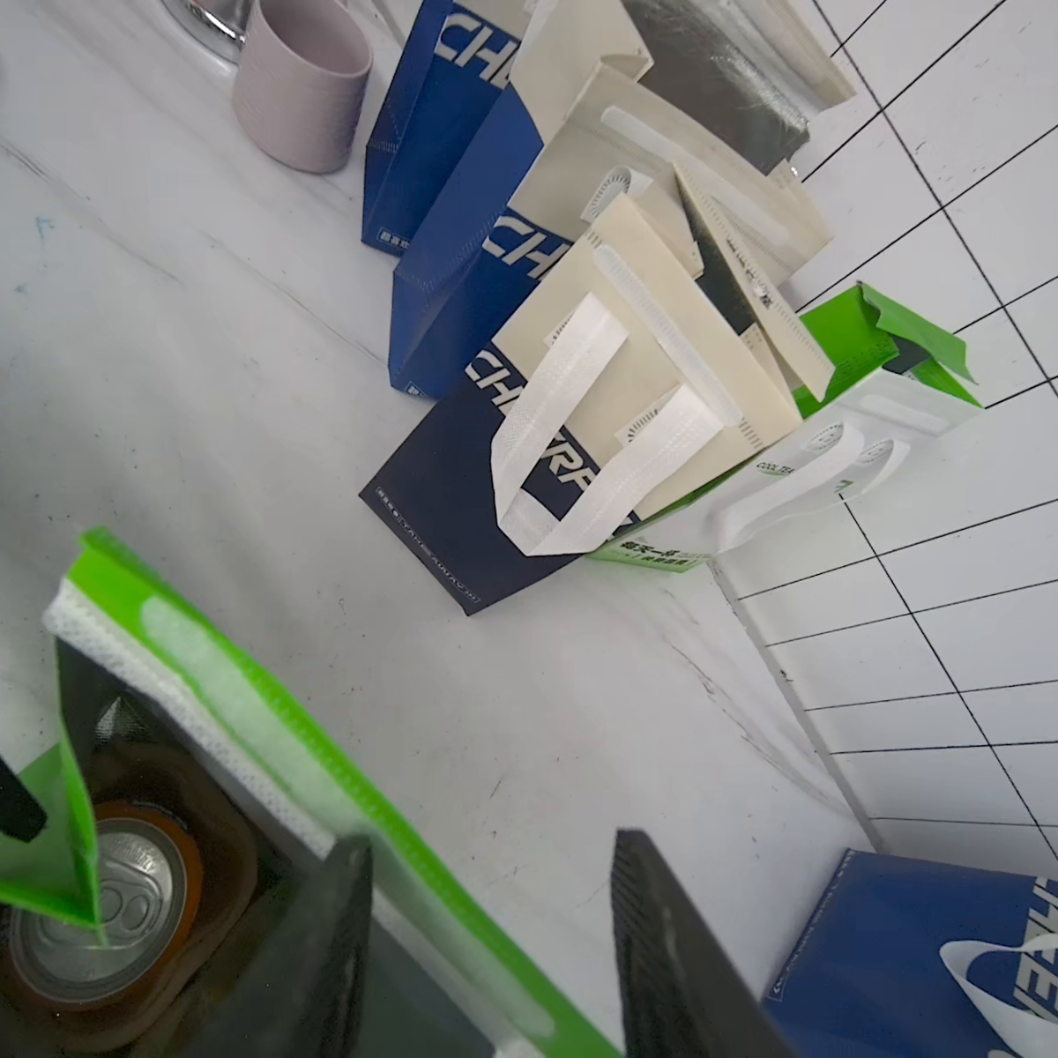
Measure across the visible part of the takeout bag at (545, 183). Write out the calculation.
Real size ~ 25.8 cm
Endpoints: (418, 228), (782, 102)
Size in pixels = sqrt((782 - 418)**2 + (228 - 102)**2) = 385 px
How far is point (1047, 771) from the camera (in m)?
0.505
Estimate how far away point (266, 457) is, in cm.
41.7
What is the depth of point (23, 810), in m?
0.156
